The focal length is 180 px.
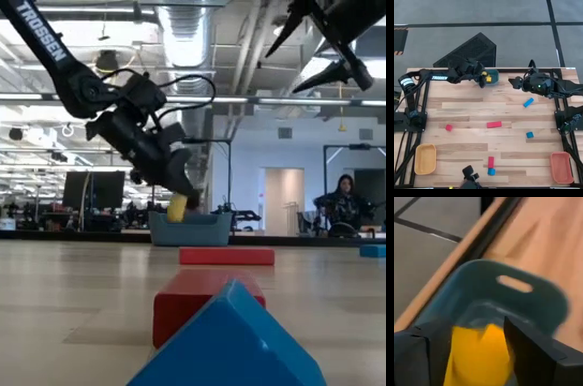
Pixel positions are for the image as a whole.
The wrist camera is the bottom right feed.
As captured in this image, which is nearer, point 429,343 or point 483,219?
point 429,343

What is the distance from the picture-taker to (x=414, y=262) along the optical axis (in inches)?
54.78

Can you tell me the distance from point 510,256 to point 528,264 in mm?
27

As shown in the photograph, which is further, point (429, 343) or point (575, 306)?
point (575, 306)

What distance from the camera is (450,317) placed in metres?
0.187

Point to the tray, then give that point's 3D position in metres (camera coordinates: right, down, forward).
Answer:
(504, 296), at (0.017, 0.006, 0.204)

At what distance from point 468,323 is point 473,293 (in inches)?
1.34

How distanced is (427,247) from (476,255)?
1.366 meters

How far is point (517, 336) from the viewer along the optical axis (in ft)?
0.286

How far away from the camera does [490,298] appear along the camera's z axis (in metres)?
0.211

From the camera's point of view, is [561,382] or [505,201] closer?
[561,382]

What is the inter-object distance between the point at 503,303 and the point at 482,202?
294 mm

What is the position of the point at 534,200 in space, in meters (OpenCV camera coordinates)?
(0.083, -0.168, 0.356)

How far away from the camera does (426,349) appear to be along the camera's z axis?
63mm

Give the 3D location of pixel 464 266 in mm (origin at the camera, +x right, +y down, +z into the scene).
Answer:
(-23, -24, 176)

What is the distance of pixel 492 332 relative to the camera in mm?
166

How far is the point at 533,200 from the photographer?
14.01 inches

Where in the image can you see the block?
(478,359)

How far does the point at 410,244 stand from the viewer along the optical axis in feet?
4.962
